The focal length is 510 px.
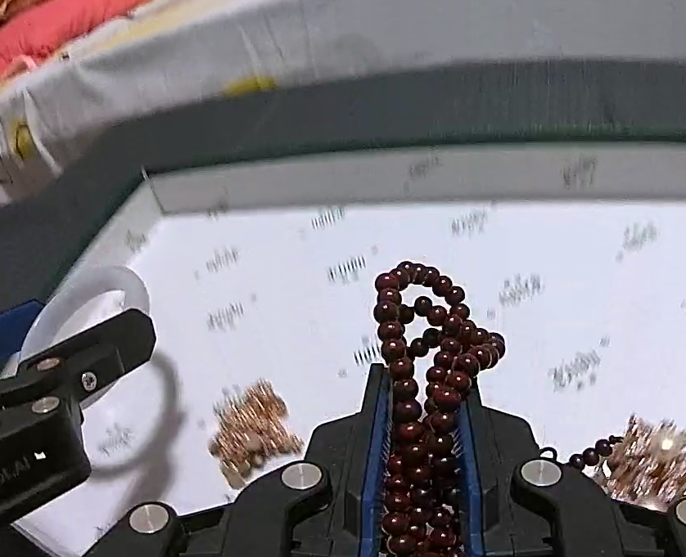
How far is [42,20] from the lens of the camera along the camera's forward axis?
993 millimetres

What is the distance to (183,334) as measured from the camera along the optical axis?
0.225 metres

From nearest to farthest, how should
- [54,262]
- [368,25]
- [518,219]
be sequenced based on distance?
[518,219] → [54,262] → [368,25]

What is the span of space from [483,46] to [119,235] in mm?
338

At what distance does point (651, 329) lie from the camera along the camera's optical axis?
153mm

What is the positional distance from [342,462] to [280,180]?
0.663 ft

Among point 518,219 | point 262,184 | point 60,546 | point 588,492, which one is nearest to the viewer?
point 588,492

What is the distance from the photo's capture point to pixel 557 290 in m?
0.179

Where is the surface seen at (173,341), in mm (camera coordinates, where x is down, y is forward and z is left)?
(29, 224, 80)

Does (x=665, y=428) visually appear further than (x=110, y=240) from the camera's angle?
No

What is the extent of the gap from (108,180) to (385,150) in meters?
0.300

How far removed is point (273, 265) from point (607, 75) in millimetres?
296

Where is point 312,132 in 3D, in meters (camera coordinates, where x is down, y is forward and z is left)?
(-0.112, 0.379, 0.026)

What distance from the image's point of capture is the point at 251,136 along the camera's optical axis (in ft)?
1.345

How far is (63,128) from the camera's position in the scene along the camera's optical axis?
0.699 m

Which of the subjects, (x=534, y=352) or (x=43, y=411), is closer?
(x=43, y=411)

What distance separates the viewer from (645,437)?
0.384 feet

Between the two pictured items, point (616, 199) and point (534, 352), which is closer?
point (534, 352)

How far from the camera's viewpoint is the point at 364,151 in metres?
0.237

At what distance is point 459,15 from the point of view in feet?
1.307

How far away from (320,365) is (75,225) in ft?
0.904

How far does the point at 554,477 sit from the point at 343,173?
19.9cm

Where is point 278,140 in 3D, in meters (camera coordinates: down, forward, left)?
(-0.109, 0.388, 0.053)
